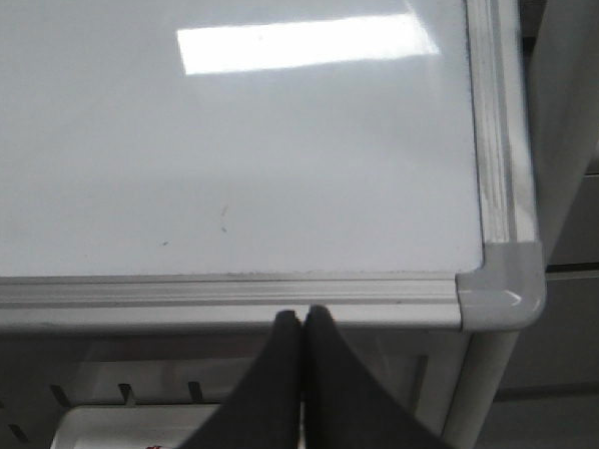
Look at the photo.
The white tray near column 111, row 434 has a depth from the camera of 0.308 metres.
The spot at pixel column 325, row 284 has a depth from the camera of 0.181 metres.
The spot at pixel column 285, row 286 has a depth from the camera of 0.181 metres.
The white post near column 571, row 102 has a depth from the camera of 0.165 metres.
The spot at pixel column 59, row 81 has a depth from the camera of 0.194 metres.
The spot at pixel column 130, row 109 has a depth from the camera of 0.193 metres.
